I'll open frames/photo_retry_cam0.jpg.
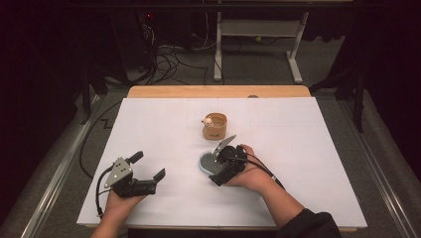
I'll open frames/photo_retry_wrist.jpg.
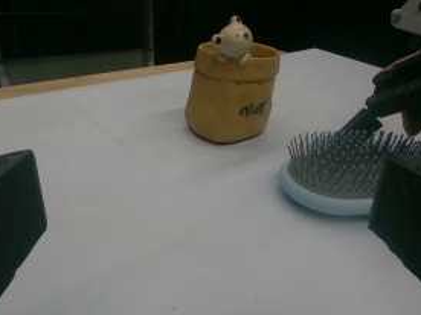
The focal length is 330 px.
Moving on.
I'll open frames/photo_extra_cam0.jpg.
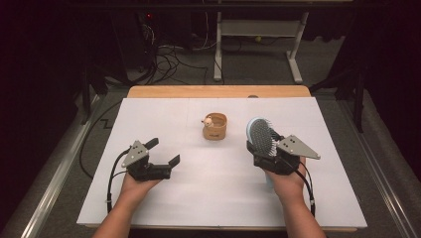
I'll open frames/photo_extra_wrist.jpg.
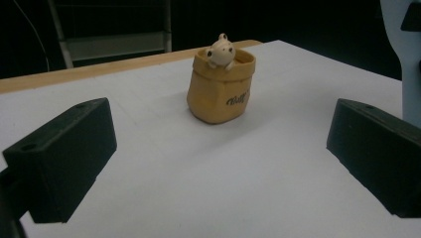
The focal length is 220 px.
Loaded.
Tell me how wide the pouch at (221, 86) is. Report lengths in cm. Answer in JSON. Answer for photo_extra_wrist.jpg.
{"estimate_cm": 7.5}
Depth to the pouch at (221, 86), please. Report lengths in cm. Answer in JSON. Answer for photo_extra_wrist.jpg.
{"estimate_cm": 24.5}
